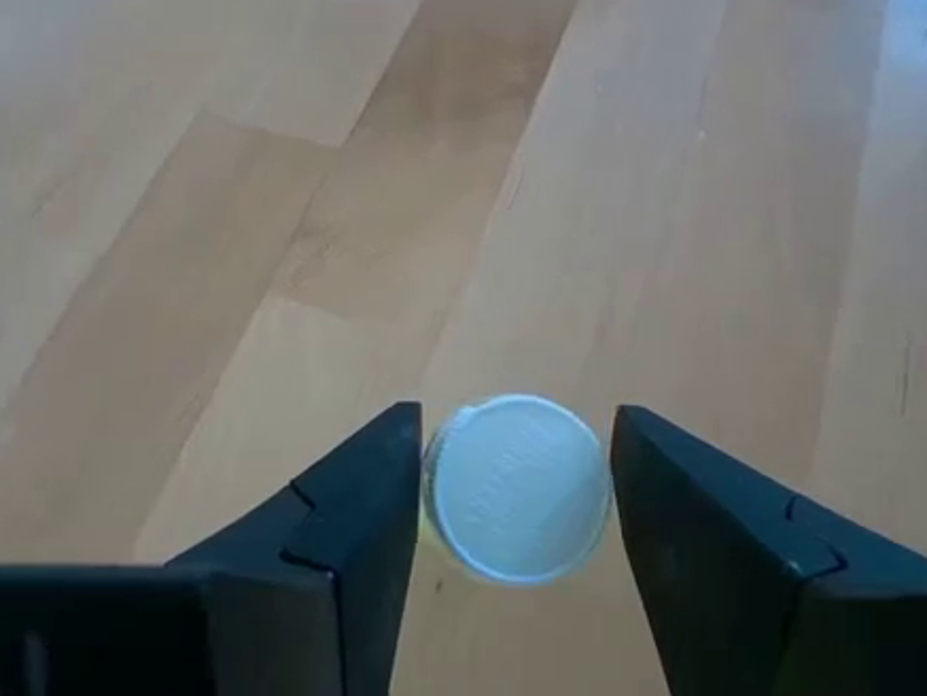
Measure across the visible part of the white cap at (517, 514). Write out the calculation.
Physical size ≈ 2.7 cm
Edge pixels: (517, 395), (517, 582)
Size in the image = 582 − 395 = 187 px
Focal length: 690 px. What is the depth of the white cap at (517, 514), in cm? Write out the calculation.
Distance = focal length × physical size ÷ size in the image = 690 × 2.7 ÷ 187 = 10.0 cm
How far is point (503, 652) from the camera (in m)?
0.145
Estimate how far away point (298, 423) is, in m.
0.167
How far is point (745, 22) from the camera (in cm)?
21.7
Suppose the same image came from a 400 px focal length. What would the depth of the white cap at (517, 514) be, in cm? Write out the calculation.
Distance = focal length × physical size ÷ size in the image = 400 × 2.7 ÷ 187 = 5.8 cm
